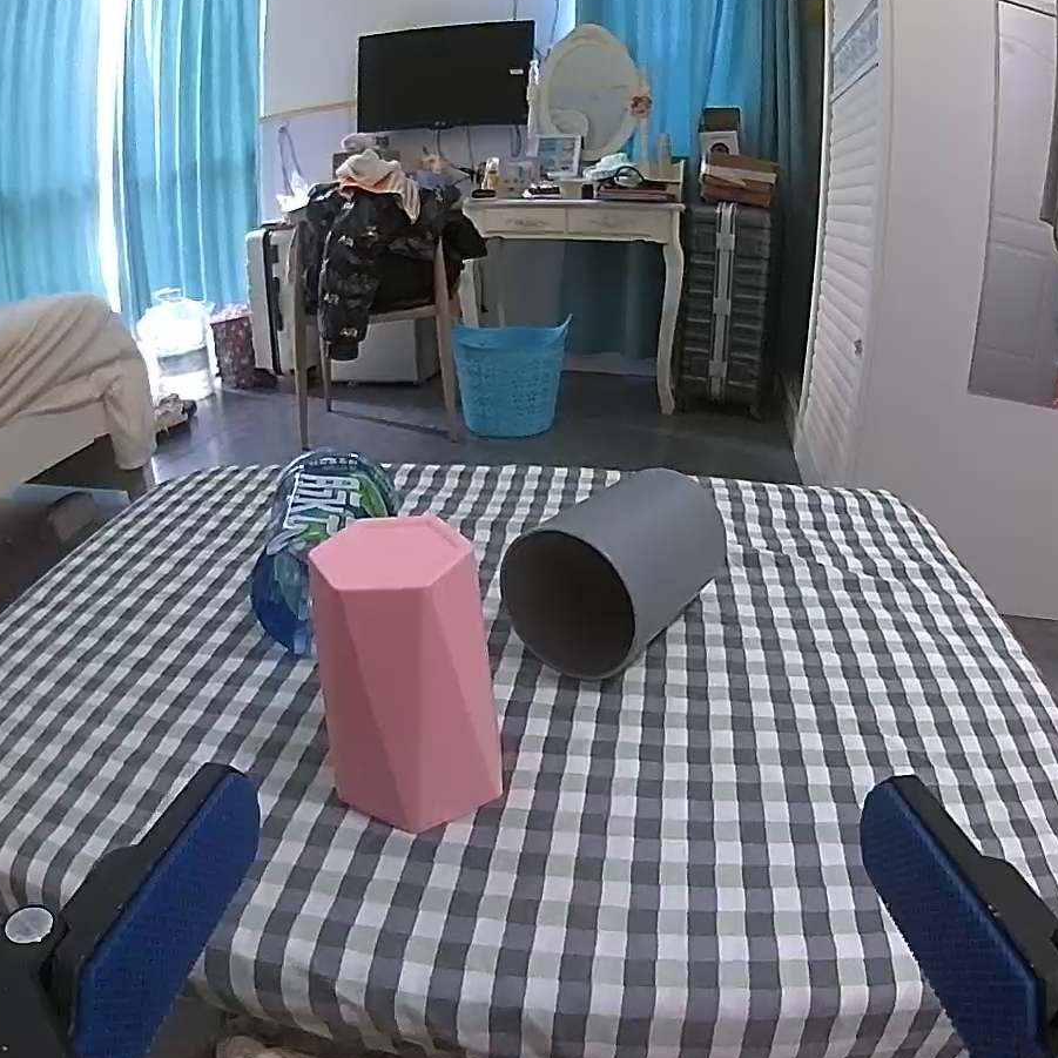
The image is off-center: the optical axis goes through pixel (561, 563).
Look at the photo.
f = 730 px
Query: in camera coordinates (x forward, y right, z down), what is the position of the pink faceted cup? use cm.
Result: (21.3, -4.7, 3.3)
